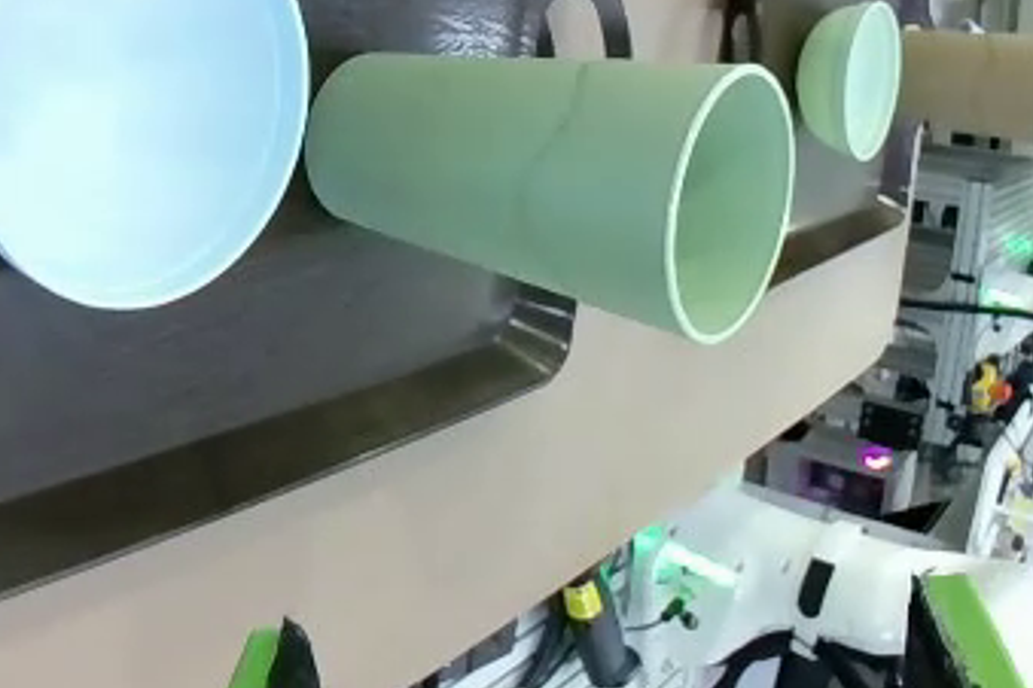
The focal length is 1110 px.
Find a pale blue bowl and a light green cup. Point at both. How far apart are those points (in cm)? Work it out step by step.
Pale blue bowl: pixel (126, 132), depth ≈ 31.4 cm
Light green cup: pixel (553, 187), depth ≈ 33.1 cm
Gap across the image ≈ 12.8 cm
Depth gap = 33.1 − 31.4 = 1.7 cm
Total distance = √(gap across the image² + depth gap²) = √(12.8² + 1.7²) = 12.9 cm
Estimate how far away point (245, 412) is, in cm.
42.4
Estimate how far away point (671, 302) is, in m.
0.317
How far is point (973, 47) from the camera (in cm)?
80.4
